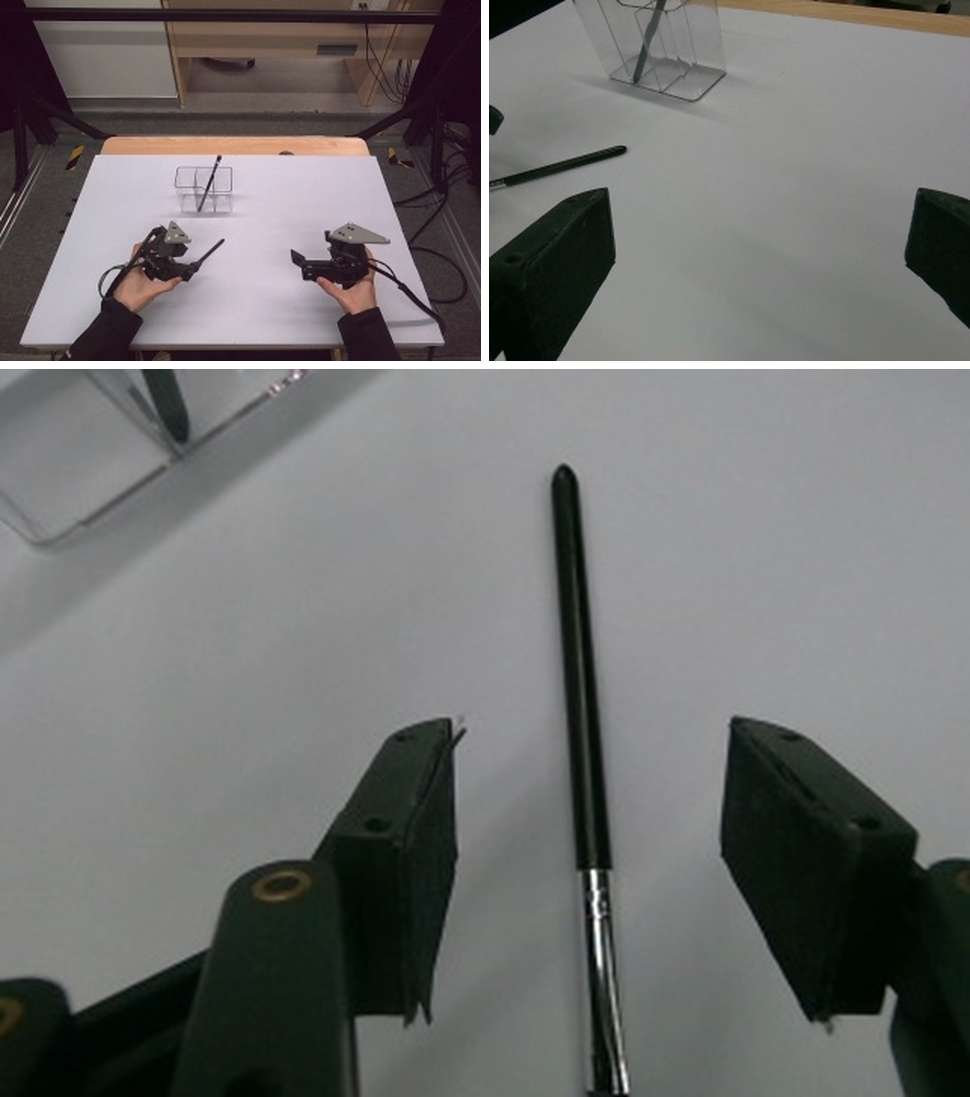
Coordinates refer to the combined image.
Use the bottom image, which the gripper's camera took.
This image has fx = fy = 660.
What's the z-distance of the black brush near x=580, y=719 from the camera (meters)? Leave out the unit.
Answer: 0.147
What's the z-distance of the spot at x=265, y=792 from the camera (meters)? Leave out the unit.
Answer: 0.148
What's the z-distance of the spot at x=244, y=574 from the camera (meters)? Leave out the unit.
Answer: 0.168
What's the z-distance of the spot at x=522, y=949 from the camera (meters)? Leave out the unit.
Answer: 0.132
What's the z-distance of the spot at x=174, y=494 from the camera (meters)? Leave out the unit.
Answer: 0.178
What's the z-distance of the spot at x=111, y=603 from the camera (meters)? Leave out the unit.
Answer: 0.168
